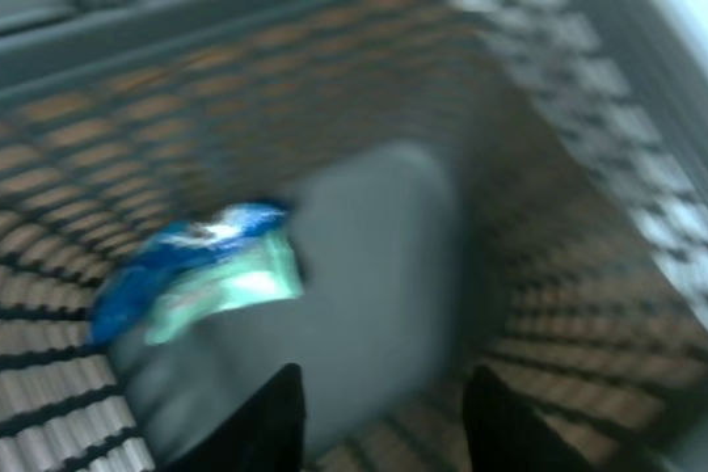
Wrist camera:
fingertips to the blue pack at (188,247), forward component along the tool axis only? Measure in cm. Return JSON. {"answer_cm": 23.1}
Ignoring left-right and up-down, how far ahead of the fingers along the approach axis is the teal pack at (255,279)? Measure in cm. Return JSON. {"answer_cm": 23.7}
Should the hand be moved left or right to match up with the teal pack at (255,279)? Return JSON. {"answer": "left"}
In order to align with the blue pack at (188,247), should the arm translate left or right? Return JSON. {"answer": "left"}
